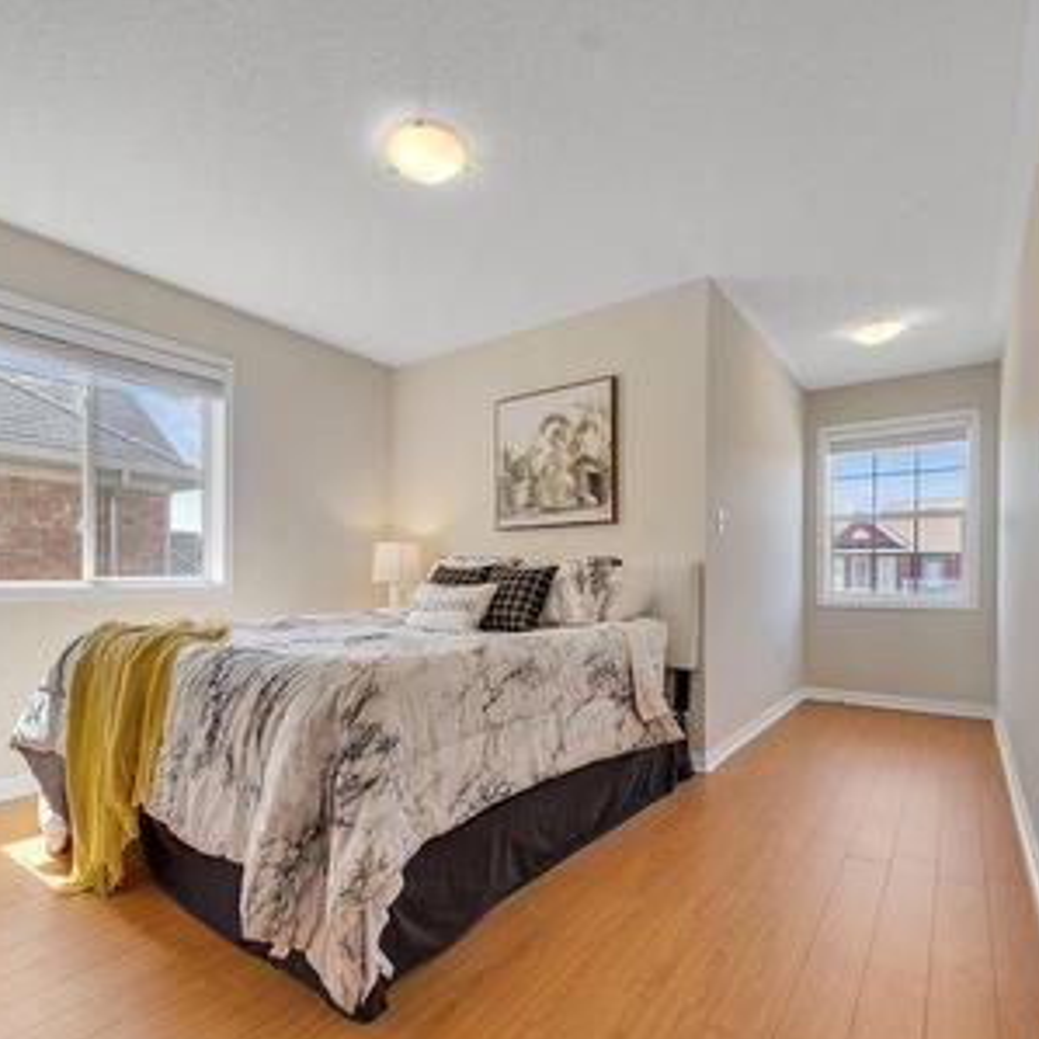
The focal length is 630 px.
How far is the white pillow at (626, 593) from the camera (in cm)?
323.2
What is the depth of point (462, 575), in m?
3.441
